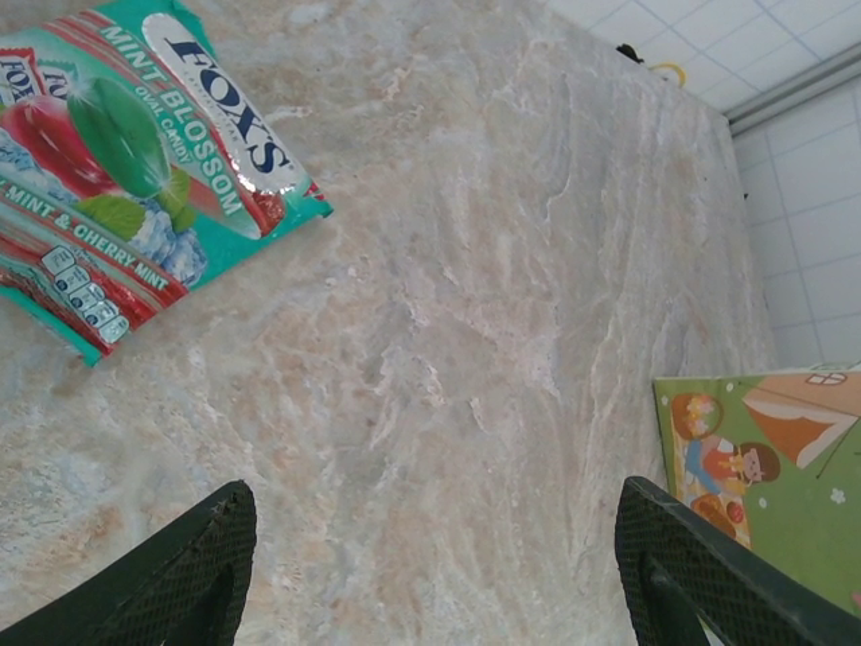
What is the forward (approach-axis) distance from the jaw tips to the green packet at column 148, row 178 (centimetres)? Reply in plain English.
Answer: In the gripper's forward direction, the gap from the tips to the green packet at column 148, row 178 measures 16.1 cm.
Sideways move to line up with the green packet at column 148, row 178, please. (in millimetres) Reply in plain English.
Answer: The TCP must translate sideways to align with the green packet at column 148, row 178, by 124 mm to the left.
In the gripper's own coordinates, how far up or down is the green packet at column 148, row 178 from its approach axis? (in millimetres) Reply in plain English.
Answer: In the gripper's own frame, the vertical correction needed to align with the green packet at column 148, row 178 is 25 mm up.
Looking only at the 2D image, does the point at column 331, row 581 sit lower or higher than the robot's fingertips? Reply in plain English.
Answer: The point at column 331, row 581 is lower in the 2D image.
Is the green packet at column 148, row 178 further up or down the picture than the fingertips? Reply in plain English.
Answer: In the picture, the green packet at column 148, row 178 appears further up.
